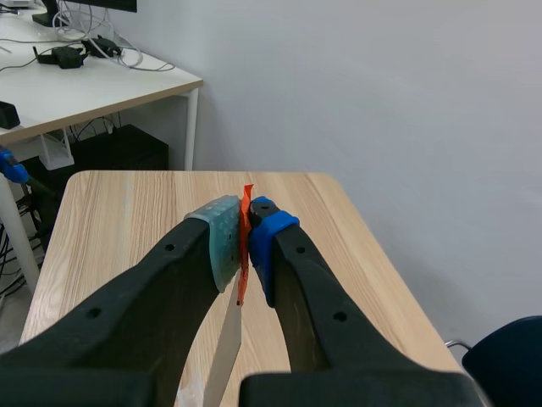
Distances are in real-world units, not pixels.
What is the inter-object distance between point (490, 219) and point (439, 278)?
0.862ft

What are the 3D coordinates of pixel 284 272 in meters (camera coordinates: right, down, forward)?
(0.002, 0.019, 0.088)

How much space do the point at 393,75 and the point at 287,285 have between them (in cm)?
89.6

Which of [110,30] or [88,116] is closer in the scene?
[88,116]

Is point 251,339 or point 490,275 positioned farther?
point 490,275

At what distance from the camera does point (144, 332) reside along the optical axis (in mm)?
69

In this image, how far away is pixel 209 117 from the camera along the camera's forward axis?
126.1 centimetres

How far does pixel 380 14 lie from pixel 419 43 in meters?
0.12

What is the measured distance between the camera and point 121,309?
0.208 feet

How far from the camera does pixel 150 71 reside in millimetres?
1143

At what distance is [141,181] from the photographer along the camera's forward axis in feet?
2.27

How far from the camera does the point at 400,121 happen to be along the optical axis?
0.90m

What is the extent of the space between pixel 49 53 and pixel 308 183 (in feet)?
3.00

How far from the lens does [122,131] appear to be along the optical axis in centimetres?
129.7

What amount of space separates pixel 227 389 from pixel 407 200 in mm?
768

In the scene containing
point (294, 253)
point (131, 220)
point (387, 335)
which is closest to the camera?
point (294, 253)

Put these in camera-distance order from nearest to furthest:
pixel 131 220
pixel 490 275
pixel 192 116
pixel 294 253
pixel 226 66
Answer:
pixel 294 253
pixel 131 220
pixel 490 275
pixel 226 66
pixel 192 116

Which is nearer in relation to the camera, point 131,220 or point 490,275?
point 131,220

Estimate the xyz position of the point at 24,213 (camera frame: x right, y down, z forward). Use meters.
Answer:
(-0.852, 0.039, 1.107)

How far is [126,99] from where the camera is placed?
0.96 m

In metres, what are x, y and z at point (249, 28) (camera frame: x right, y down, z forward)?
(-0.083, -0.532, 1.010)

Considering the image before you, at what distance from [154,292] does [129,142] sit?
130.8 centimetres

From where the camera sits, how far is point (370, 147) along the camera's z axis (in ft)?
3.20
